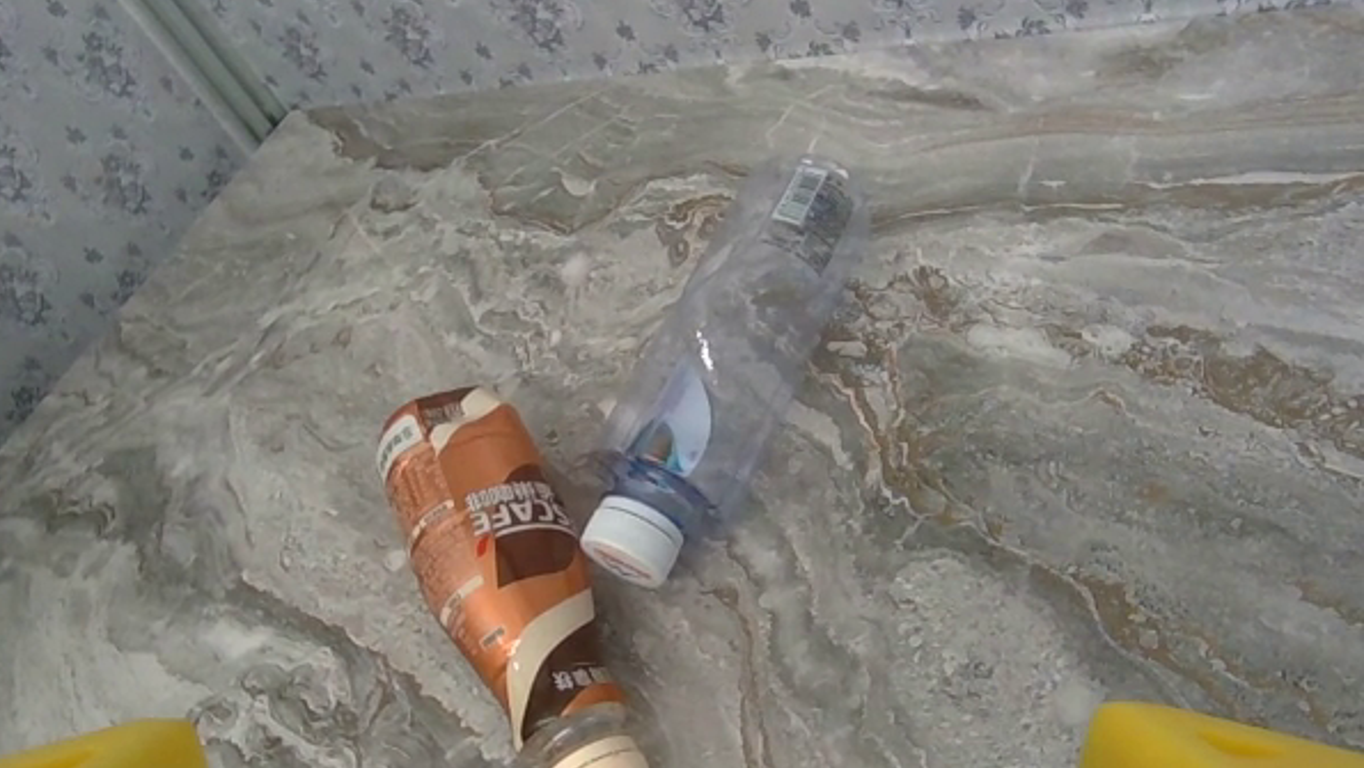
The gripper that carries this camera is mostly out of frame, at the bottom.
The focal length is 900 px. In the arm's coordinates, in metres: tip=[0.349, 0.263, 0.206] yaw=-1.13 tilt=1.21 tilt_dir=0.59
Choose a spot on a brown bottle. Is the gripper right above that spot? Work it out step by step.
Brown bottle: at (498, 565)
Where the gripper would land: below the image
Offset right in the image ≈ -0.099 m
Offset up in the image ≈ 0.124 m
Image right, in the arm's axes = (cos(yaw), sin(yaw)) = (cos(-1.13), sin(-1.13)) = (0.427, -0.904)
Image up, in the arm's axes = (-sin(yaw), cos(yaw)) = (0.904, 0.427)
Move = offset right × image right + offset up × image up = -0.099 × (0.427, -0.904) + 0.124 × (0.904, 0.427) = (0.070, 0.142) m
Target = tip + move = (0.349, 0.263) + (0.070, 0.142) = (0.419, 0.405) m
Length of the move = √(0.070² + 0.142²) = 0.158 m
Lined up (within 0.02 m)? 0.158 ≥ 0.02, so no
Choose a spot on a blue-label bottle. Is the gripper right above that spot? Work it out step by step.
Blue-label bottle: at (734, 358)
Where the gripper would land: below the image
Offset right in the image ≈ -0.015 m
Offset up in the image ≈ 0.196 m
Image right, in the arm's axes = (cos(yaw), sin(yaw)) = (cos(-1.13), sin(-1.13)) = (0.427, -0.904)
Image up, in the arm's axes = (-sin(yaw), cos(yaw)) = (0.904, 0.427)
Move = offset right × image right + offset up × image up = -0.015 × (0.427, -0.904) + 0.196 × (0.904, 0.427) = (0.171, 0.097) m
Target = tip + move = (0.349, 0.263) + (0.171, 0.097) = (0.520, 0.360) m
Length of the move = √(0.171² + 0.097²) = 0.197 m
Lined up (within 0.02 m)? 0.197 ≥ 0.02, so no
